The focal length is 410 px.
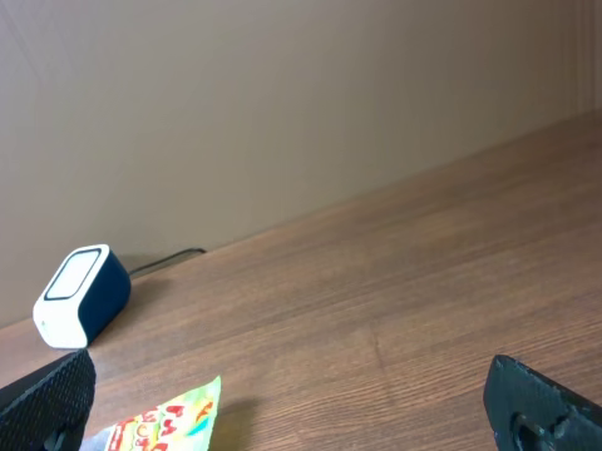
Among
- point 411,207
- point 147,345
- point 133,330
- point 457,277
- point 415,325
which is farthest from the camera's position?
point 411,207

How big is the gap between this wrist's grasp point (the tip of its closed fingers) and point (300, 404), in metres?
0.25

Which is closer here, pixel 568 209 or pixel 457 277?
pixel 457 277

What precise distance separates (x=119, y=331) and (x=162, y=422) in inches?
9.96

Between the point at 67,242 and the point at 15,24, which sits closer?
the point at 15,24

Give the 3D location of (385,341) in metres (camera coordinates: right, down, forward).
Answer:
(0.073, 0.100, 0.354)

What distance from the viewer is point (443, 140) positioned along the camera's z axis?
61.5 centimetres

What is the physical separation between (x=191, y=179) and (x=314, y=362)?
348 millimetres

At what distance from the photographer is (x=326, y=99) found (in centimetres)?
56.8

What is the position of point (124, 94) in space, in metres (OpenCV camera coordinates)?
(-0.235, -0.175, 0.533)

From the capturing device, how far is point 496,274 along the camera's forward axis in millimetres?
380

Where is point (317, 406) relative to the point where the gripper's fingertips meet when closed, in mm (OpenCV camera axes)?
(16, 106, 221)

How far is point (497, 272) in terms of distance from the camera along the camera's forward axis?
0.38 m

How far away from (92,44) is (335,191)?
1.259 ft

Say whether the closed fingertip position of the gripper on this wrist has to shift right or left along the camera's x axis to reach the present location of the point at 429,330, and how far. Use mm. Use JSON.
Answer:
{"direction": "right", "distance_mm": 112}

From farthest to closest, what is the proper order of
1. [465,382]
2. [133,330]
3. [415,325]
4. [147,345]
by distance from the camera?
[133,330]
[147,345]
[415,325]
[465,382]

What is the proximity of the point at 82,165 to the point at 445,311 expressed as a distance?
1.671ft

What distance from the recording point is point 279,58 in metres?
0.54

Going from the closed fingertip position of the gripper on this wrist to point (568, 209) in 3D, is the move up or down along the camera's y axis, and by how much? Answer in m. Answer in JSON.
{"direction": "up", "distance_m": 0.051}

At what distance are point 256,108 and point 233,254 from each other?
21.4cm

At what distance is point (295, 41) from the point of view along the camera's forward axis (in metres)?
0.53

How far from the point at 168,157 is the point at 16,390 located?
54.1 centimetres

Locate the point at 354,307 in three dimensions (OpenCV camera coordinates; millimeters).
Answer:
(53, 82, 407)

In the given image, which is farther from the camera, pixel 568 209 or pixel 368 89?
pixel 368 89

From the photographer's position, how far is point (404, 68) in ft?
1.85

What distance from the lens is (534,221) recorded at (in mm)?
433

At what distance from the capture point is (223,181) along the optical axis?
60.1cm
